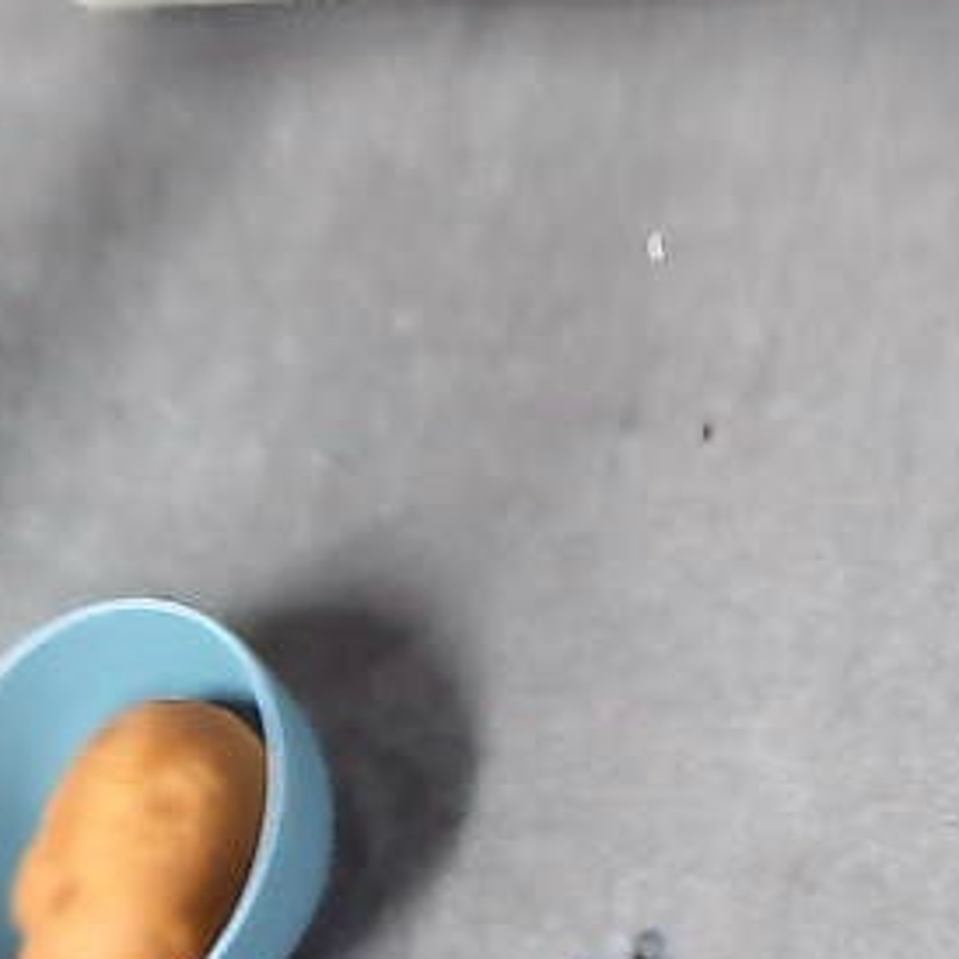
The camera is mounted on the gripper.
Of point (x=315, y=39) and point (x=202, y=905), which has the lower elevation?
Point (x=315, y=39) is lower.
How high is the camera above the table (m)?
The camera is at 0.350 metres.
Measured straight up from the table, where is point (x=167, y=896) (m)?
Its height is 0.053 metres.
